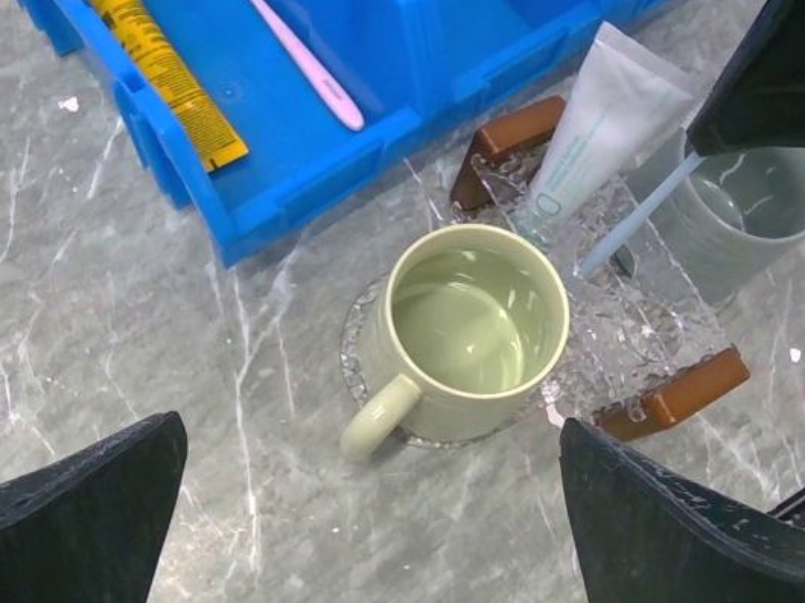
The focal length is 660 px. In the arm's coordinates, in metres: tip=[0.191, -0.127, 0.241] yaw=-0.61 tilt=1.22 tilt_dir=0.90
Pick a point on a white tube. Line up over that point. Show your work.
White tube: pixel (633, 92)
Spot straight below the gripper: (323, 518)
Error right in the image ≈ 0.121 m
Error up in the image ≈ 0.170 m
Image right, in the arm's axes = (cos(yaw), sin(yaw)) = (cos(-0.61), sin(-0.61)) = (0.820, -0.573)
Image up, in the arm's axes = (-sin(yaw), cos(yaw)) = (0.573, 0.820)
Move = error right × image right + error up × image up = 0.121 × (0.820, -0.573) + 0.170 × (0.573, 0.820) = (0.197, 0.070) m
Goal = tip + move = (0.191, -0.127) + (0.197, 0.070) = (0.388, -0.057) m
Length of the move = √(0.197² + 0.070²) = 0.209 m
Lined up before the move (within 0.02 m)? 0.209 ≥ 0.02, so no
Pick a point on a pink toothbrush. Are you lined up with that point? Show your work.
Pink toothbrush: pixel (315, 72)
Spot straight below the gripper: (323, 518)
Error right in the image ≈ -0.018 m
Error up in the image ≈ 0.288 m
Image right, in the arm's axes = (cos(yaw), sin(yaw)) = (cos(-0.61), sin(-0.61)) = (0.820, -0.573)
Image up, in the arm's axes = (-sin(yaw), cos(yaw)) = (0.573, 0.820)
Move = error right × image right + error up × image up = -0.018 × (0.820, -0.573) + 0.288 × (0.573, 0.820) = (0.150, 0.246) m
Goal = tip + move = (0.191, -0.127) + (0.150, 0.246) = (0.341, 0.119) m
Length of the move = √(0.150² + 0.246²) = 0.288 m
Lined up (within 0.02 m)? 0.288 ≥ 0.02, so no
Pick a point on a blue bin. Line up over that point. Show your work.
Blue bin: pixel (432, 49)
Spot straight below the gripper: (323, 518)
Error right in the image ≈ 0.045 m
Error up in the image ≈ 0.244 m
Image right, in the arm's axes = (cos(yaw), sin(yaw)) = (cos(-0.61), sin(-0.61)) = (0.820, -0.573)
Image up, in the arm's axes = (-sin(yaw), cos(yaw)) = (0.573, 0.820)
Move = error right × image right + error up × image up = 0.045 × (0.820, -0.573) + 0.244 × (0.573, 0.820) = (0.177, 0.174) m
Goal = tip + move = (0.191, -0.127) + (0.177, 0.174) = (0.368, 0.047) m
Length of the move = √(0.177² + 0.174²) = 0.248 m
Lined up before the move (within 0.02 m)? 0.248 ≥ 0.02, so no
